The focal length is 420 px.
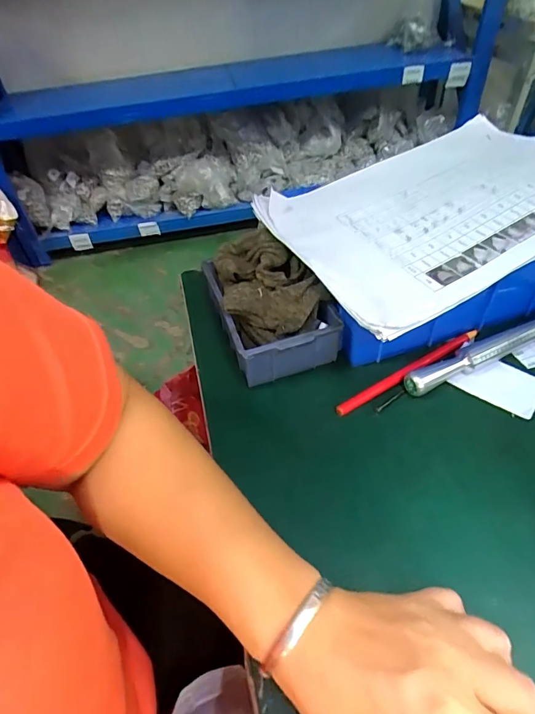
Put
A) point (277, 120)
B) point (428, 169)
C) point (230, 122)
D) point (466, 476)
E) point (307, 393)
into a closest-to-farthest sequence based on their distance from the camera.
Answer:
point (466, 476) → point (307, 393) → point (428, 169) → point (277, 120) → point (230, 122)

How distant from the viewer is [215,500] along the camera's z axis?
255 mm

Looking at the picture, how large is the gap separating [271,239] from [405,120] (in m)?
1.824

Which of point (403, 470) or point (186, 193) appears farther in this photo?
point (186, 193)

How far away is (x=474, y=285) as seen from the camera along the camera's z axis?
0.325 metres

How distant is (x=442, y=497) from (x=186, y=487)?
19.5cm

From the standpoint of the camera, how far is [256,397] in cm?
38.4

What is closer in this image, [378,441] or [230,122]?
[378,441]

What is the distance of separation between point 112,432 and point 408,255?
27.2 centimetres

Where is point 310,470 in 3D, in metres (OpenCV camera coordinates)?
(0.035, 0.091, 0.337)

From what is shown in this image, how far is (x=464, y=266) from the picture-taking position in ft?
1.112

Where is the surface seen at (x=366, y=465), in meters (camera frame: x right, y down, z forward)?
(0.079, 0.086, 0.334)

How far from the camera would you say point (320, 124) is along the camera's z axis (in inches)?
70.84

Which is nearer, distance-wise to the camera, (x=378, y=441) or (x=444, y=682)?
(x=444, y=682)

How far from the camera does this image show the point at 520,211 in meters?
0.366

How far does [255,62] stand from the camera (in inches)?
82.84

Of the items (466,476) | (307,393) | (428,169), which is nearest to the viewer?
(466,476)

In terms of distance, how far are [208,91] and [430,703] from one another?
2.426 meters

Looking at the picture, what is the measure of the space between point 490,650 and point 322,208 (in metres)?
0.370

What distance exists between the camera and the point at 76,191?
2371 millimetres

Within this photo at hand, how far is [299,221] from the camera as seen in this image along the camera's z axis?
1.363 feet

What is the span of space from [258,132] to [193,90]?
20.00 inches

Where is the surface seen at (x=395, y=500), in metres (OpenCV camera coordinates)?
(0.097, 0.108, 0.318)
